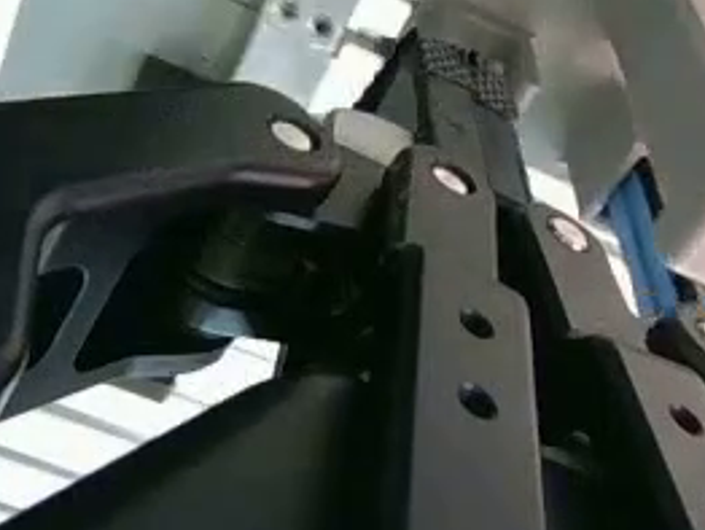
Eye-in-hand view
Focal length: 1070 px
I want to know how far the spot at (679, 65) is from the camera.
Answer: Roughly 30.4 centimetres.
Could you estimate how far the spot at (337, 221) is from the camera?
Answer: Its depth is about 11.6 centimetres.
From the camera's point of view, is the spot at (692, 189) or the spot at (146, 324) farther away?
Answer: The spot at (692, 189), it's more distant.
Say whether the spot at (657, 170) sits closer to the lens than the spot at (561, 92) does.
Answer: yep
